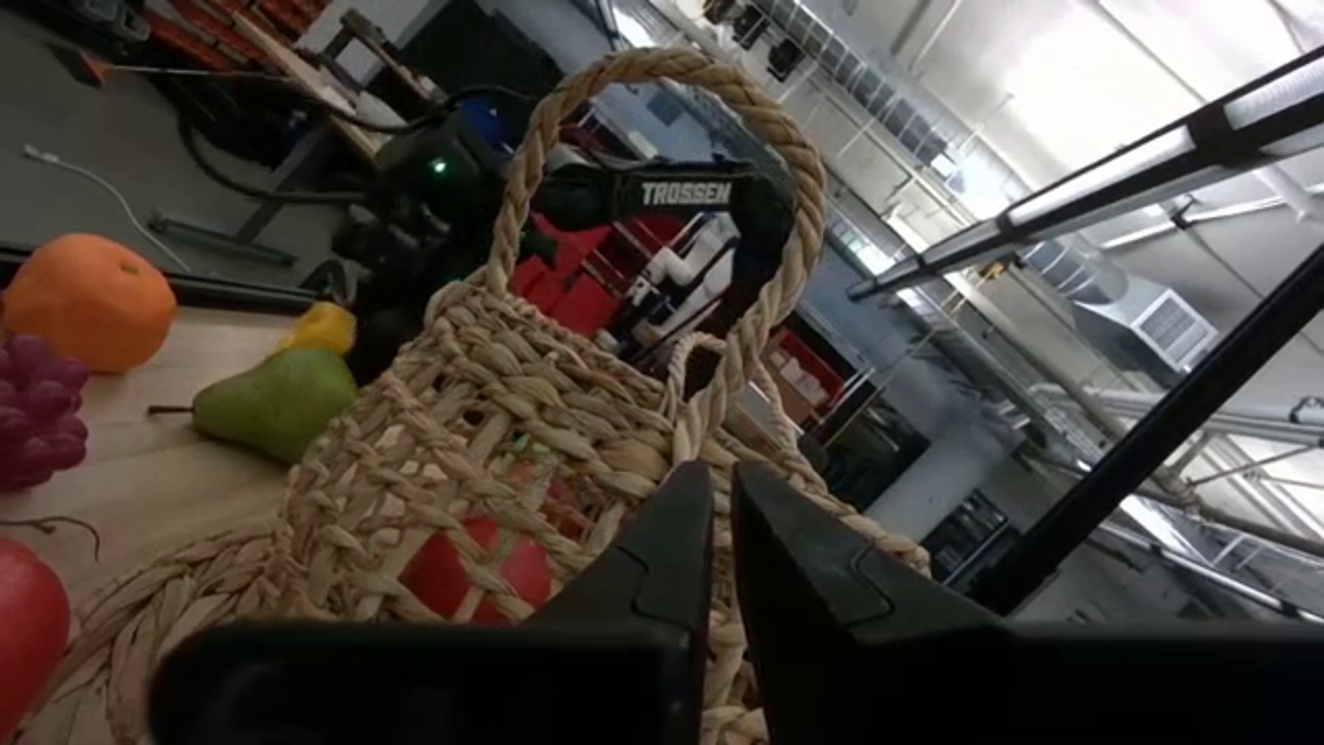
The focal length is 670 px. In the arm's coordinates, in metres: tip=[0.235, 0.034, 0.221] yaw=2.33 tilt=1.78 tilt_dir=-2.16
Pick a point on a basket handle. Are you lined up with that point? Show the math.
Basket handle: at (636, 65)
Spot straight below the gripper: below the image
Gap right in the image ≈ -0.102 m
Gap up in the image ≈ 0.123 m
Image right, in the arm's axes = (cos(yaw), sin(yaw)) = (cos(2.33), sin(2.33)) = (-0.688, 0.725)
Image up, in the arm's axes = (-sin(yaw), cos(yaw)) = (-0.725, -0.688)
Move = gap right × image right + gap up × image up = -0.102 × (-0.688, 0.725) + 0.123 × (-0.725, -0.688) = (-0.019, -0.159) m
Goal = tip + move = (0.235, 0.034) + (-0.019, -0.159) = (0.216, -0.125) m
Length of the move = √((-0.019)² + (-0.159)²) = 0.160 m
Lined up (within 0.02 m)? 0.160 ≥ 0.02, so no
